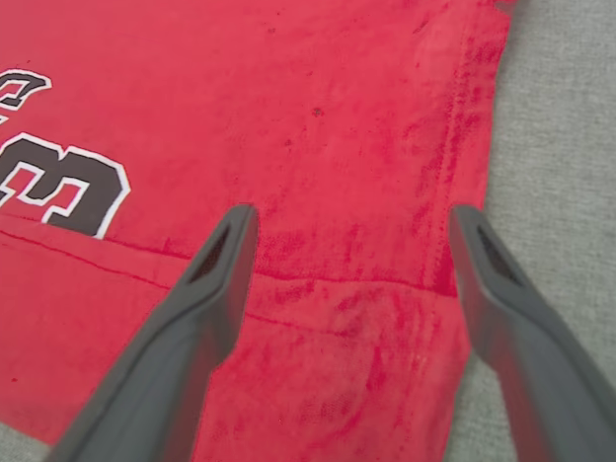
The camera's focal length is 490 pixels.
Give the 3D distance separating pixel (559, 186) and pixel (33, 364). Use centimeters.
about 20.4 centimeters
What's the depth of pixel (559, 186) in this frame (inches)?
about 6.5 inches
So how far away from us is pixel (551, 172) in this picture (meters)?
about 0.169 meters
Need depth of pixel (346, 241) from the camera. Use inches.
about 6.9 inches
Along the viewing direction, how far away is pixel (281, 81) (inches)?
about 8.6 inches
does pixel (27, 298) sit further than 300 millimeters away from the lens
no
